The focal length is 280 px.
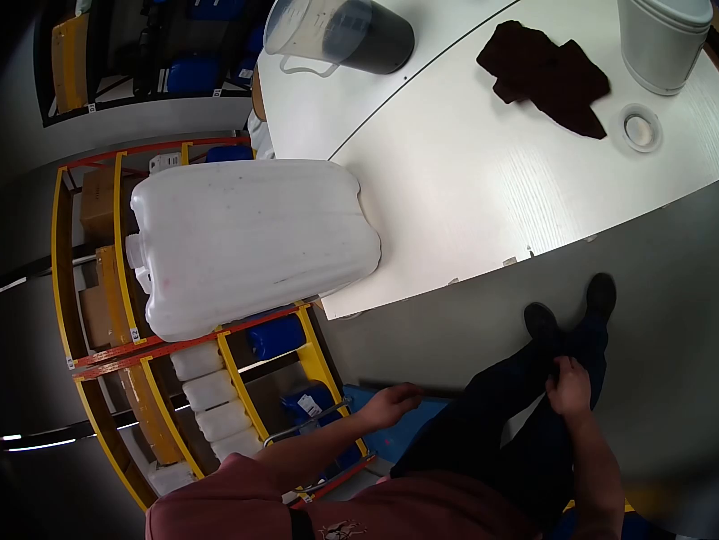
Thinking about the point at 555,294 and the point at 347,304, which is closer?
the point at 347,304

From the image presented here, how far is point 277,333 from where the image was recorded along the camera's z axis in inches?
85.22

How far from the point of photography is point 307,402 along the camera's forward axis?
1.982 metres

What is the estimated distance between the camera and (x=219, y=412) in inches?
62.34

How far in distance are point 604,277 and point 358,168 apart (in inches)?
34.95

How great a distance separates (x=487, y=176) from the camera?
313mm

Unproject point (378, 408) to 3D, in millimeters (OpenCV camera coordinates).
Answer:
(30, 251, 456)

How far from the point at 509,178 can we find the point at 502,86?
0.117 metres

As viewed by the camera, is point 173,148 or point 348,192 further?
point 173,148

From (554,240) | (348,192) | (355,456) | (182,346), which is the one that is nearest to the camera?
(554,240)

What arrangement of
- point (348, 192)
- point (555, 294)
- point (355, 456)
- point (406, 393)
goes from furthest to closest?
point (355, 456), point (555, 294), point (406, 393), point (348, 192)

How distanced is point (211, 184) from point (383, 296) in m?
0.352

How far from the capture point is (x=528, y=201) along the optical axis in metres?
0.279

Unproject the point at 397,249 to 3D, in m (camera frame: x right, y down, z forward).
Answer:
(0.064, -0.034, 0.460)

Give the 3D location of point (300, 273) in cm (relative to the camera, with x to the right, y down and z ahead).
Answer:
(-7.6, 0.5, 35.5)

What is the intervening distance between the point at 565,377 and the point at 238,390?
199.9cm

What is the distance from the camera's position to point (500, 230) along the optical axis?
0.317 metres

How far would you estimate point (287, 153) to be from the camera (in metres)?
0.684

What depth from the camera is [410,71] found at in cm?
35.2

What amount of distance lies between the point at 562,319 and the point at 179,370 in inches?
86.83

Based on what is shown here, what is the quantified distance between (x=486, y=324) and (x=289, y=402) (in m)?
1.710

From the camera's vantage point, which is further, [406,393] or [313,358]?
[313,358]

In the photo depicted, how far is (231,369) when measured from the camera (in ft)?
5.685
